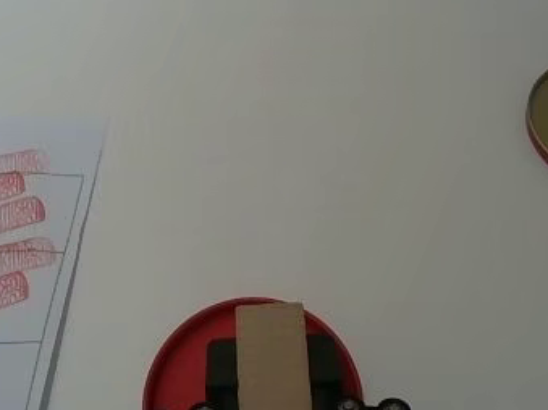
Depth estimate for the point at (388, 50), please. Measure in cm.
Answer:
Roughly 27.1 centimetres from the viewpoint.
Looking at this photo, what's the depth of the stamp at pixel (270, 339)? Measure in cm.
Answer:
Looks like 15.6 centimetres.
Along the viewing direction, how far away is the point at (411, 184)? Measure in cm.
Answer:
It's about 23.5 centimetres away.
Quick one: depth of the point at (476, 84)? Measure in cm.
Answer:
Somewhere near 26.1 centimetres.
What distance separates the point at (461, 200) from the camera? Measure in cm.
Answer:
About 23.2 centimetres from the camera.
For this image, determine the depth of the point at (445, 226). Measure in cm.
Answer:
22.6 centimetres from the camera.
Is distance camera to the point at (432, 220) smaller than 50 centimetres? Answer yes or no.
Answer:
yes
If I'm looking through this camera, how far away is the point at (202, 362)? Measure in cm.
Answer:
19.5 centimetres from the camera.
